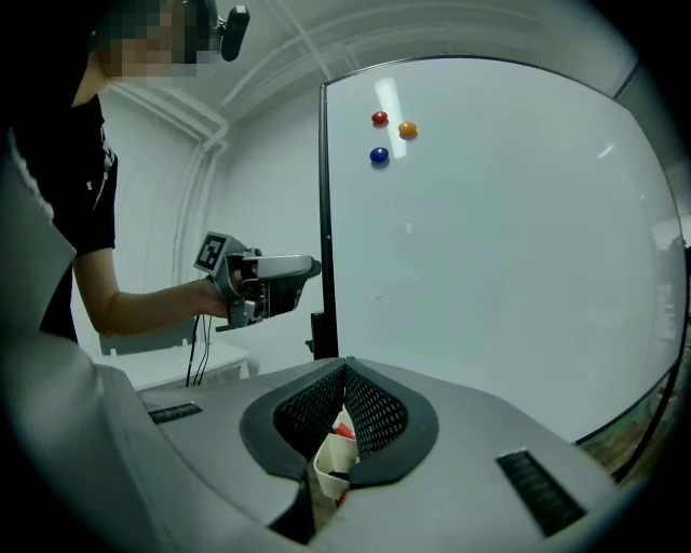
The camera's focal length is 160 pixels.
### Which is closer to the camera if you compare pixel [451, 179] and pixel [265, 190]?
Pixel [451, 179] and pixel [265, 190] differ in depth, and the closer of them is pixel [451, 179].

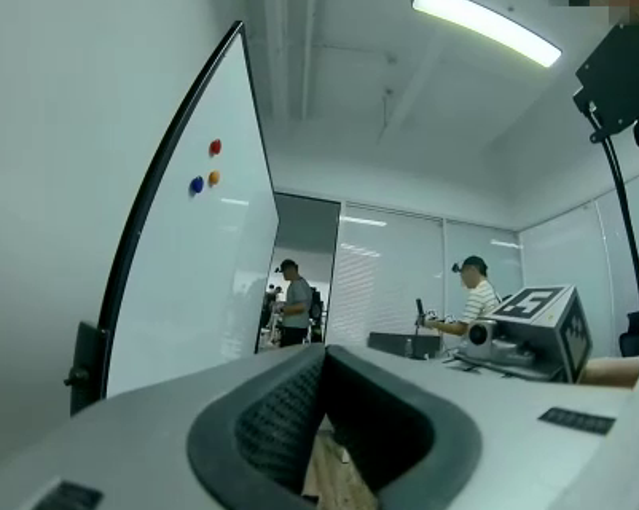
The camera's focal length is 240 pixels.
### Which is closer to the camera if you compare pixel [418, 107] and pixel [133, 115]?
Pixel [418, 107] and pixel [133, 115] differ in depth, and the closer of them is pixel [133, 115].

